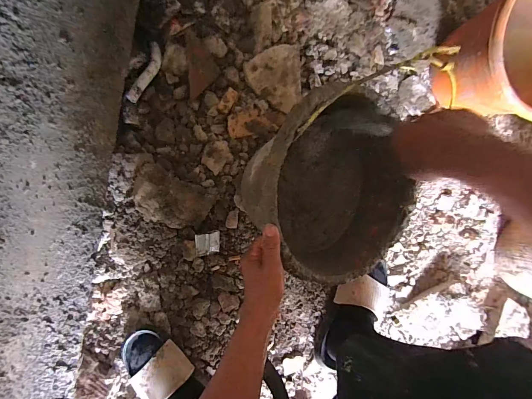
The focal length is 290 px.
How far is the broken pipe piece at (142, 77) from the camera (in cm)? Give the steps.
Endpoints: (159, 46), (131, 103)
True size ≈ 12.3 cm
Size in the image = √((159 - 131)² + (103 - 46)²) = 64 px
Distance = focal length · true size / size in the image = 290 · 12.3 / 64 = 55.7 cm
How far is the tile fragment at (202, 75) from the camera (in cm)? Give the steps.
Endpoints: (194, 45), (197, 98)
True size ≈ 10.7 cm
Size in the image = √((197 - 194)² + (98 - 45)²) = 53 px
Distance = focal length · true size / size in the image = 290 · 10.7 / 53 = 58.5 cm
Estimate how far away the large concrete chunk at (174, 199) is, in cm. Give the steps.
Endpoints: (134, 180), (205, 217)
True size ≈ 15.7 cm
Size in the image = √((205 - 134)² + (217 - 180)²) = 80 px
Distance = focal length · true size / size in the image = 290 · 15.7 / 80 = 56.9 cm
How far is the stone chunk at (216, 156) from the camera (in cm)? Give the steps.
Endpoints: (227, 142), (204, 166)
True size ≈ 6.7 cm
Size in the image = √((227 - 204)² + (166 - 142)²) = 33 px
Distance = focal length · true size / size in the image = 290 · 6.7 / 33 = 58.9 cm
